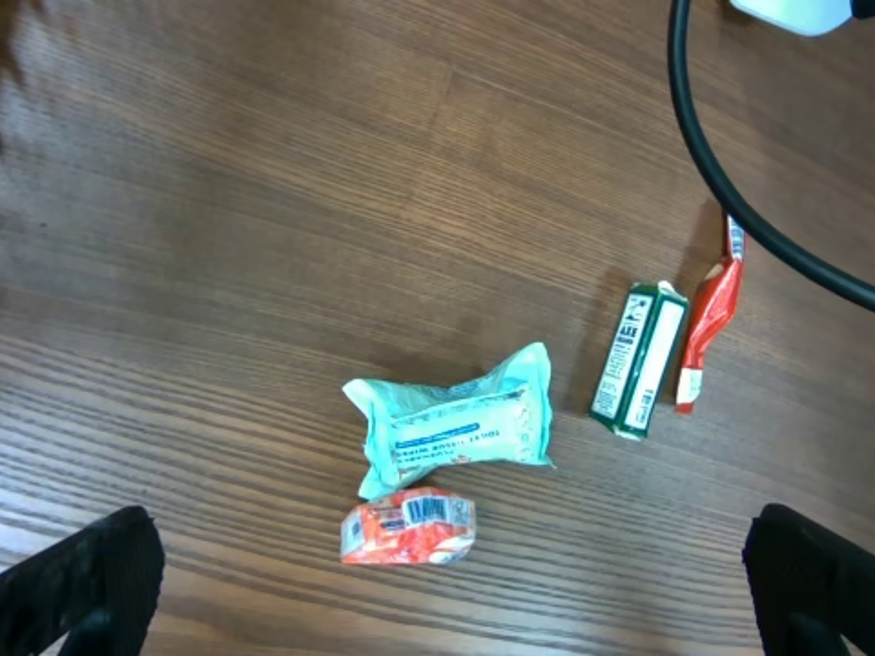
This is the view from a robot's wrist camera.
1. Must the end effector translate rightward to align with the teal packet at pixel (482, 420)? (yes/no)
yes
2. Measure the gap from the fingertips to the orange packet at pixel (409, 529). Answer in m.
0.248
3. Camera-to-teal packet at pixel (482, 420) range in m?
0.336
